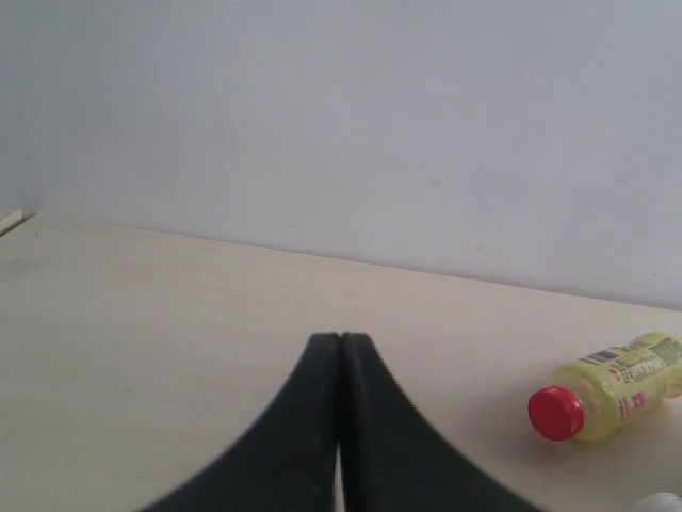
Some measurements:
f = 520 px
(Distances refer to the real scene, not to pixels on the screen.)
Between the spot at pixel (115,205) and the spot at pixel (513,408), the distance is 53.4 centimeters.
The red cap at pixel (556,413) is at a depth of 42.3 centimeters.
Relative to the camera, the spot at pixel (158,250) sits at a depth of 65.8 centimeters.
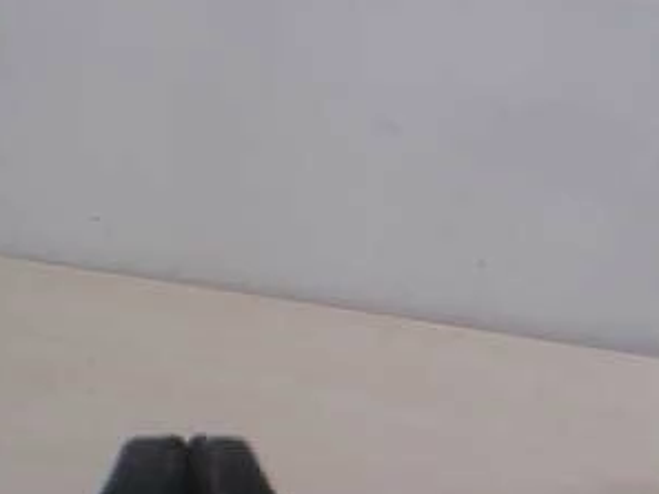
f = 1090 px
Between the pale wall at pixel (189,12) and the spot at pixel (573,306), the distance is 31.1 centimeters.
The pale wall at pixel (189,12) is at a depth of 62.4 centimeters.
Relative to the camera, the spot at pixel (424,191) sits at a depth of 68.6 centimeters.
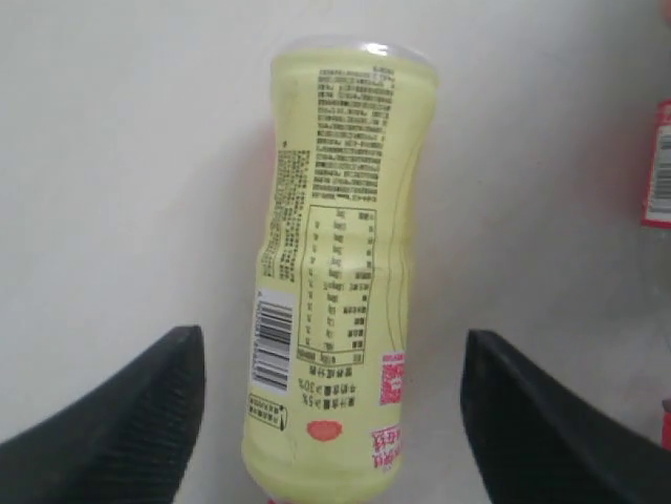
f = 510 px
Between the spot at pixel (506,424) and the yellow bottle at pixel (336,264), the distance is 9.1 centimeters.
The yellow bottle at pixel (336,264) is at a depth of 17.6 centimeters.
Relative to the camera, the spot at pixel (370,55) sits at a depth of 17.0 centimeters.
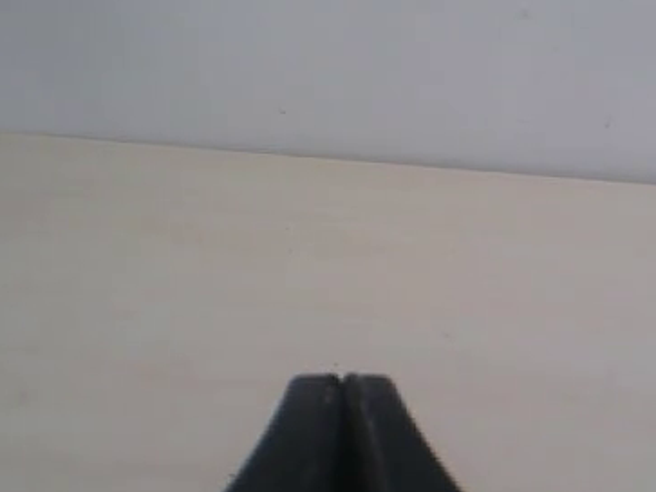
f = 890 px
Between the spot at pixel (420,196) and the spot at pixel (281,131), the distance is 12.5 centimeters.
The spot at pixel (281,131) is at a depth of 70.0 centimeters.
Relative to the camera, the spot at pixel (420,196) sits at a depth of 66.1 centimeters.
